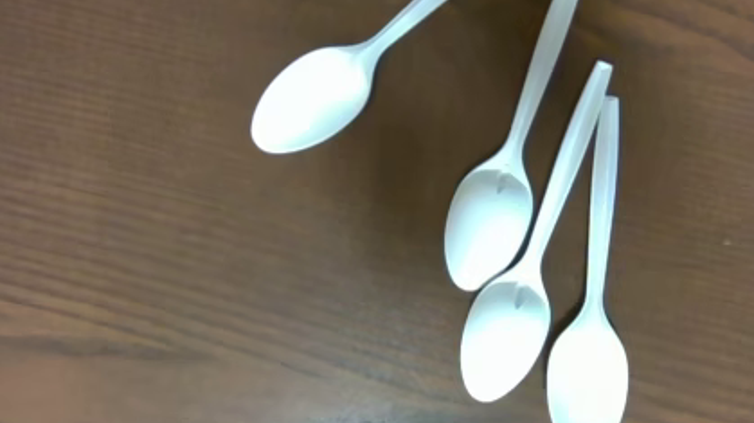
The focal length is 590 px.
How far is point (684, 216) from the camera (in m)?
0.281
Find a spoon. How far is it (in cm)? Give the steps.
Pixel: (508, 323)
Opposite edges: (482, 401), (592, 71)
Span in pixels = √((592 − 482)² + (401 − 71)²) = 348 px
Actual span ≈ 16.5 cm
Distance from the camera = focal length × actual span ÷ span in pixels = 590 × 16.5 ÷ 348 = 28.0 cm
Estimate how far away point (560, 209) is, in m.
0.277
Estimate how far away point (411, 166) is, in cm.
27.5
